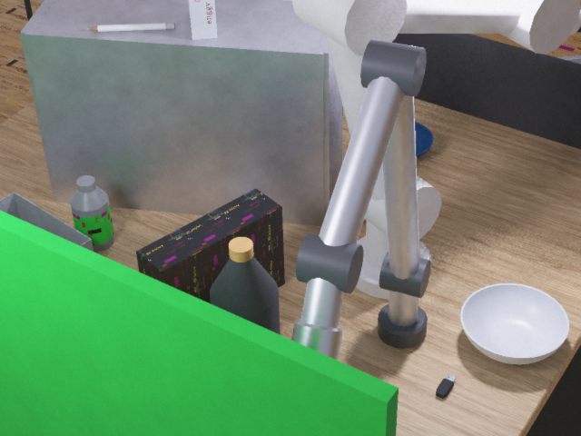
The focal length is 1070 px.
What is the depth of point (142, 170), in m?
1.825
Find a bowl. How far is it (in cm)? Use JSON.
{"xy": [514, 322], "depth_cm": 163.2}
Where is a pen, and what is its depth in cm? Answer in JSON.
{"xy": [133, 27], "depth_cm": 168.9}
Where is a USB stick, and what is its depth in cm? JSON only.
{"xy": [445, 386], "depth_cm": 152.6}
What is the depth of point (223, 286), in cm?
133.3
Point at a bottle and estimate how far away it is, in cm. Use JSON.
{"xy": [93, 213], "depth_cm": 174.3}
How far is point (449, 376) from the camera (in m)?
1.545
